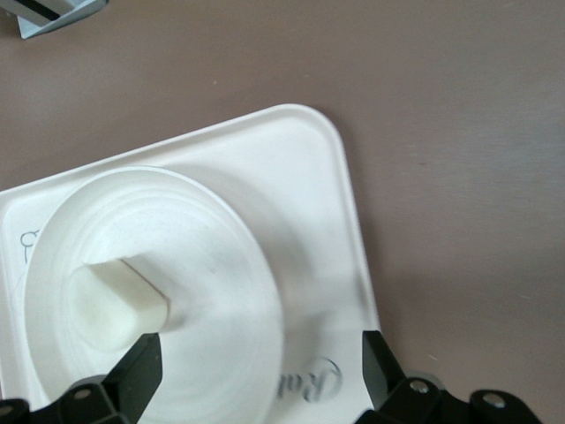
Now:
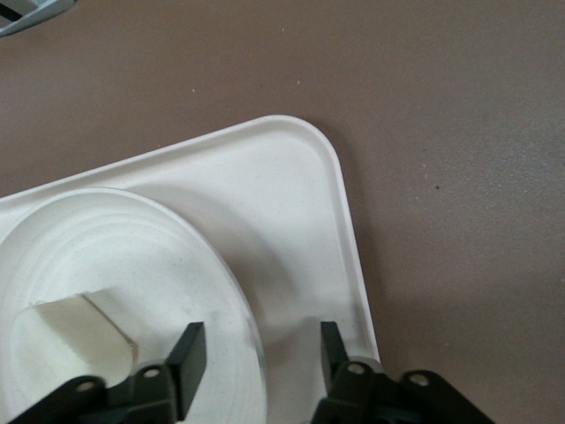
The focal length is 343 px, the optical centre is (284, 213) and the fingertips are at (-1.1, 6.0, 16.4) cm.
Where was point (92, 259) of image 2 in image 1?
[128, 228]
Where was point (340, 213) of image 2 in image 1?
[343, 187]
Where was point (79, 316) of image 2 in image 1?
[122, 275]
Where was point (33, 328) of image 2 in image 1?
[87, 283]
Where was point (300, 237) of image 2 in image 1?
[310, 208]
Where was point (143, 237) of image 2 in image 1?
[173, 209]
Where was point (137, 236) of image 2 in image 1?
[168, 208]
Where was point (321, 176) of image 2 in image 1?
[326, 155]
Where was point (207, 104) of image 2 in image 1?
[227, 94]
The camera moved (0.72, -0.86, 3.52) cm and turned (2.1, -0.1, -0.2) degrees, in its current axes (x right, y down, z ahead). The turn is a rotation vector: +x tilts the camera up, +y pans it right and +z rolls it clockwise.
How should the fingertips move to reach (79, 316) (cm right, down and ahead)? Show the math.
Match in image 1: (122, 275)
Lens distortion: small
With the camera's turn undone = (122, 275) rotated by (-2.1, 0.1, 0.2) degrees = (121, 287)
Disparity in x = 121 - 79 = 42 px
Pixels from centre = 121 - 284 = -163 px
Depth = (focal length × move right - pixels from centre × move ahead) / disparity = (343 × 0.72 - (-163) × 3.52) / 42 = (246.96 - (-573.76)) / 42 = 820.72 / 42 = 19.5 cm
Right of the camera ≈ -11.8 cm
Down from the camera ≈ 5.9 cm
From the fingertips = (right, down, depth) - fingertips = (-11.8, 5.9, 19.5) - (-1.1, 6.0, 16.4) = (-10.7, -0.1, 3.1) cm
Between the fingers? no
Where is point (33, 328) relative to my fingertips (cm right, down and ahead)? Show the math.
Match in image 1: (87, 283)
Lens distortion: small
With the camera's turn undone = (87, 283) rotated by (-2.1, 0.1, 0.2) degrees = (86, 295)
Disparity in x = 86 - 33 = 53 px
Pixels from centre = 86 - 284 = -198 px
Depth = (focal length × move right - pixels from centre × move ahead) / disparity = (343 × 0.72 - (-198) × 3.52) / 53 = (246.96 - (-696.96)) / 53 = 943.92 / 53 = 17.8 cm
Right of the camera ≈ -13.2 cm
Down from the camera ≈ 6.0 cm
From the fingertips = (right, down, depth) - fingertips = (-13.2, 6.0, 17.8) - (-1.1, 6.0, 16.4) = (-12.1, 0.0, 1.4) cm
Between the fingers? no
